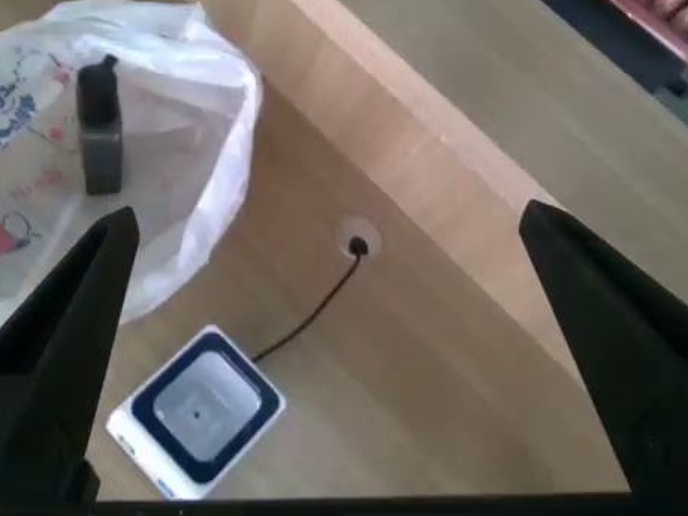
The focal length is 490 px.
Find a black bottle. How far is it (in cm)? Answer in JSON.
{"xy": [99, 127], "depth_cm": 42.1}
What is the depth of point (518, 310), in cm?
53.9
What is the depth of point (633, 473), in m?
0.084
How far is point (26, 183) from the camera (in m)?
0.477
